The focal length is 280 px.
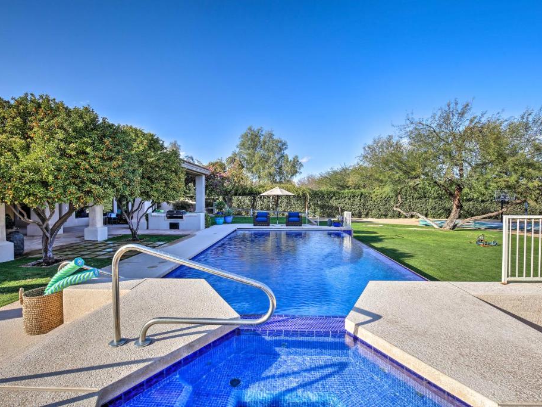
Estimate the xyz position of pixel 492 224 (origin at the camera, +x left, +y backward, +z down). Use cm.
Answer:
(-1625, -2032, 153)

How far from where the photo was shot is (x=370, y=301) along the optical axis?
4227 millimetres

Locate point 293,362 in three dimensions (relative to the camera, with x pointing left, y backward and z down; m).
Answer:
(-0.27, -3.35, 1.90)

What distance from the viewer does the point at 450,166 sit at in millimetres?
16319

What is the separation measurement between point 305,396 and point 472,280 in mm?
5609

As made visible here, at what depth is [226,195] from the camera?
2604 centimetres

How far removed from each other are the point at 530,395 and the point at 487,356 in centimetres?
55

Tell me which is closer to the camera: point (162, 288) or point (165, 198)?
point (162, 288)

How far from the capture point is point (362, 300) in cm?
426

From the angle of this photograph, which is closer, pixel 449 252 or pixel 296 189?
pixel 449 252

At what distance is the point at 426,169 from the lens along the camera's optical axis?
16585mm

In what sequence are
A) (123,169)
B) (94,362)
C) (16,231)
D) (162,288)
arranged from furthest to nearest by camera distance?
(16,231), (123,169), (162,288), (94,362)

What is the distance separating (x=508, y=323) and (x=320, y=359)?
2355 mm

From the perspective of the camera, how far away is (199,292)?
4.67 meters

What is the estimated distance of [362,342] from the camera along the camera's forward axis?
3.46 meters

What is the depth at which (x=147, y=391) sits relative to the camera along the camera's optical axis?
8.94 ft

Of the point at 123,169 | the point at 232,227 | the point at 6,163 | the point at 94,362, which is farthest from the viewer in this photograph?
the point at 232,227

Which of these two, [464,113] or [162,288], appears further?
[464,113]

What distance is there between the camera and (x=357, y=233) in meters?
15.5

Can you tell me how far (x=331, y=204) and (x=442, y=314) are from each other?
22932 millimetres

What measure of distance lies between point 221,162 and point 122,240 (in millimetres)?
24776

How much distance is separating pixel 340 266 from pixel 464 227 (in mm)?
15585

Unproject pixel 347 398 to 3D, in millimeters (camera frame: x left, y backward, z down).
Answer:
(-765, -2793, 1953)
